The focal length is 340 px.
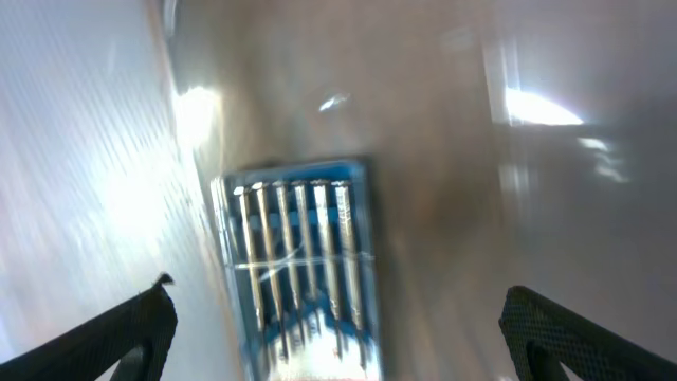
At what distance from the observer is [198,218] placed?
0.621ft

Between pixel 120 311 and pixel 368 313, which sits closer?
pixel 120 311

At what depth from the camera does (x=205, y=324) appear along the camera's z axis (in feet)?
0.66

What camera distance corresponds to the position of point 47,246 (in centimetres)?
19.8

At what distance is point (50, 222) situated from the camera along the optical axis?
195mm

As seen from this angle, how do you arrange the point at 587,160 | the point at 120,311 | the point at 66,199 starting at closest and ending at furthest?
the point at 120,311 → the point at 587,160 → the point at 66,199

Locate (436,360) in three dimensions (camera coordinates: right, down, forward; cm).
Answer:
(5.8, 9.8, 19.6)

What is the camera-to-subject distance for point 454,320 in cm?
19.1

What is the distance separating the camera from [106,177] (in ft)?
0.62

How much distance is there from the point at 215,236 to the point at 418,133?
0.12m

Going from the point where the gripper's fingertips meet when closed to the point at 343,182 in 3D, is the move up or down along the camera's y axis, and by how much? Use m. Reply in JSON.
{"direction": "up", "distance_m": 0.038}

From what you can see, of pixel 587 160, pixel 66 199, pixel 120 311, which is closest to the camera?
pixel 120 311

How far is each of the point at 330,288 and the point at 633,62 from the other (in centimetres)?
18.5

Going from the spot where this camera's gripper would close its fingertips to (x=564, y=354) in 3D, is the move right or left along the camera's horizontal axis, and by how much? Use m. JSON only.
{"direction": "right", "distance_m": 0.046}

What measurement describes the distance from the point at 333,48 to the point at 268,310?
0.464 ft

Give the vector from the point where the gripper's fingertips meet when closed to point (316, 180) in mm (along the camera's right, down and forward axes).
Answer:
(-9, -39, 80)

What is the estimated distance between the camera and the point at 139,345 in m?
0.08

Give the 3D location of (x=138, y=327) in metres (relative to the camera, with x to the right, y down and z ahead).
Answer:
(-0.047, 0.033, 0.080)

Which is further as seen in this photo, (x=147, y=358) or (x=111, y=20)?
(x=111, y=20)

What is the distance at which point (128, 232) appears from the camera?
0.634ft

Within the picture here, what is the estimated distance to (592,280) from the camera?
0.18 m

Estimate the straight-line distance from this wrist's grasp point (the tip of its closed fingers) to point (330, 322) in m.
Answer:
0.10

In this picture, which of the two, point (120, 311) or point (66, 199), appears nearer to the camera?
point (120, 311)

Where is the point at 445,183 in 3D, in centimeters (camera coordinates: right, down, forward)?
(5.7, -0.3, 17.8)

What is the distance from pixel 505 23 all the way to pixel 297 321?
7.22 inches

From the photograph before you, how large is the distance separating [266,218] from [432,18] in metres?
0.13
